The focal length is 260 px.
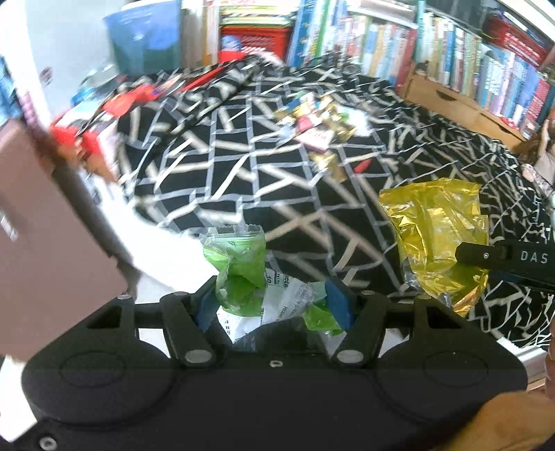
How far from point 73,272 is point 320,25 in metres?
1.002

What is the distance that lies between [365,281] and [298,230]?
11.3 centimetres

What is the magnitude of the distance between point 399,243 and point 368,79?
0.598m

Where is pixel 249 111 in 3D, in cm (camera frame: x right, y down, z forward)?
(-5.5, -22.0, 49.8)

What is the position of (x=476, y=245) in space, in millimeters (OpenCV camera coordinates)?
(168, 23, 169)

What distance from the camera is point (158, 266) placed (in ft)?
2.490

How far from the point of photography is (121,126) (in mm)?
336

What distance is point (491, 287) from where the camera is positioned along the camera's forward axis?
0.271 metres

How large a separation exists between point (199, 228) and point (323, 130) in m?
0.266

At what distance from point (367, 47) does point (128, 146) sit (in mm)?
691

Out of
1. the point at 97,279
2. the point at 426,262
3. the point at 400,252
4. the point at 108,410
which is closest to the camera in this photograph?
the point at 108,410

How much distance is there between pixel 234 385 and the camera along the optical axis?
0.159ft

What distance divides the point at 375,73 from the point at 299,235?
64.1 centimetres

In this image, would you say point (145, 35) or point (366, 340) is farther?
point (145, 35)

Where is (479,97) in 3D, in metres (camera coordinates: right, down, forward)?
(0.639, -0.378, 0.554)

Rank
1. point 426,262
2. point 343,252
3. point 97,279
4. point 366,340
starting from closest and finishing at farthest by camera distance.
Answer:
1. point 366,340
2. point 426,262
3. point 343,252
4. point 97,279

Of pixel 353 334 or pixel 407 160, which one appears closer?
pixel 353 334

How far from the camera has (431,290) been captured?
0.196 metres

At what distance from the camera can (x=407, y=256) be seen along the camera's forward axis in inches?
8.82

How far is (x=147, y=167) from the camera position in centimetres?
37.0

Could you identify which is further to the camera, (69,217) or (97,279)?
(97,279)

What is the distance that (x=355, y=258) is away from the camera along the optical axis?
1.014 ft

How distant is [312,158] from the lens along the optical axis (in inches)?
16.10
